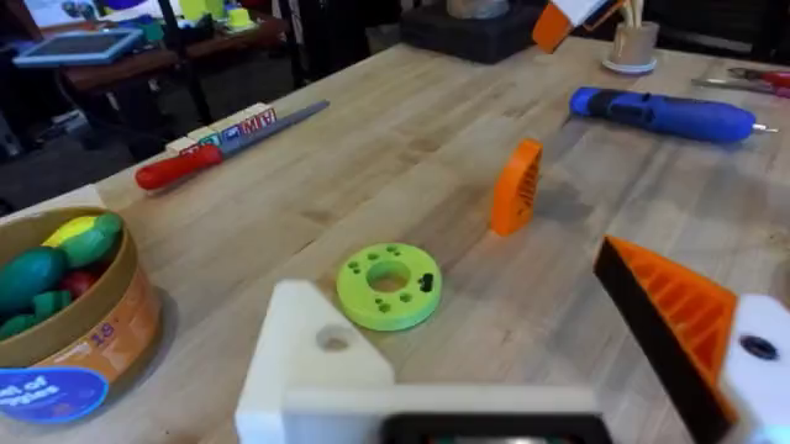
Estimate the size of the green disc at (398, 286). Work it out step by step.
Real size ~ 8.6 cm
Opposite edges: (337, 286), (440, 286)
Size in pixels = 440 - 337 = 103 px
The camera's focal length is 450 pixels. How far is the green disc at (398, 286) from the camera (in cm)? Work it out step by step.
Distance = focal length * real size / size in pixels = 450 * 8.6 / 103 = 37.6 cm
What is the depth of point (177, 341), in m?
0.368
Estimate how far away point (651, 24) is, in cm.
70.9
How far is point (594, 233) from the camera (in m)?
0.436
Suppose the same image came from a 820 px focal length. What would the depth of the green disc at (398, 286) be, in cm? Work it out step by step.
Distance = focal length * real size / size in pixels = 820 * 8.6 / 103 = 68.5 cm
